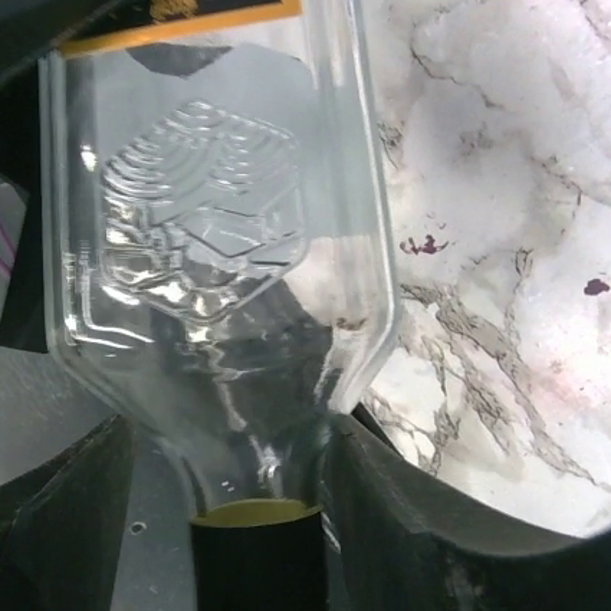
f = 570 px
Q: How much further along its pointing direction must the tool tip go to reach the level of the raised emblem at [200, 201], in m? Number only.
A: 0.008
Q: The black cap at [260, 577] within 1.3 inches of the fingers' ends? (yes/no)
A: No.
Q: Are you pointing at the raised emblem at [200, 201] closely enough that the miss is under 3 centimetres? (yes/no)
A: No.
